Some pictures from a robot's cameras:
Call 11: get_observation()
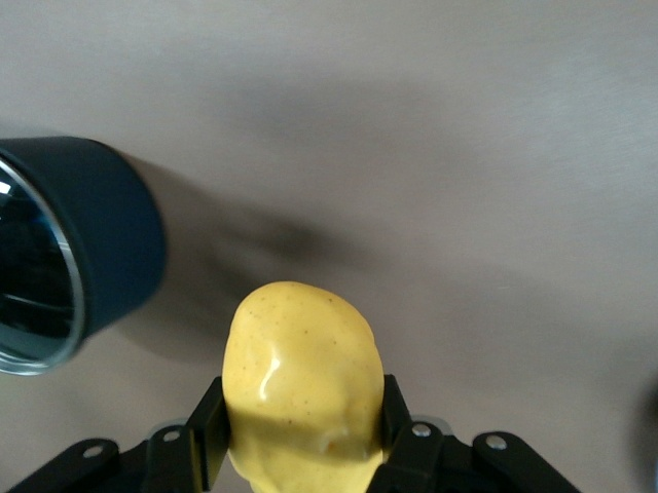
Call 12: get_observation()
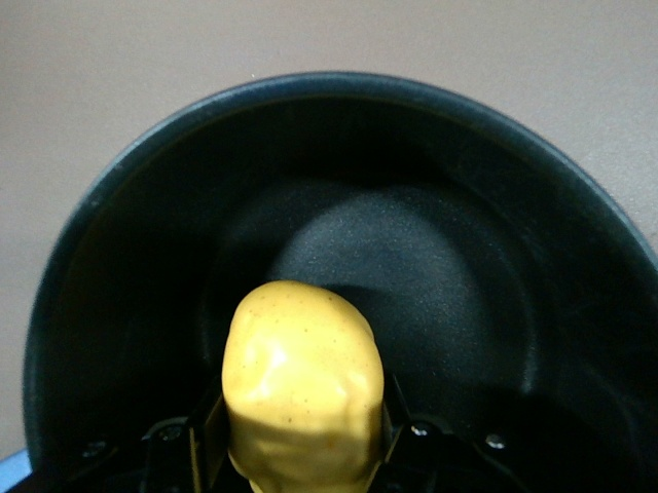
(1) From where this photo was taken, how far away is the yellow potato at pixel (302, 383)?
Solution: Depth: 12.6cm.
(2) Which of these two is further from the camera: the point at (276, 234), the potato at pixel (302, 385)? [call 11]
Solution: The farther one is the point at (276, 234).
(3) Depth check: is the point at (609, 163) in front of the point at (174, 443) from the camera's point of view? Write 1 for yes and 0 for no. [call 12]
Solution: 0
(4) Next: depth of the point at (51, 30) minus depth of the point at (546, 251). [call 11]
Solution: Just about 5.5cm.
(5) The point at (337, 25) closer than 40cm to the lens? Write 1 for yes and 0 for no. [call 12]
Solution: 1
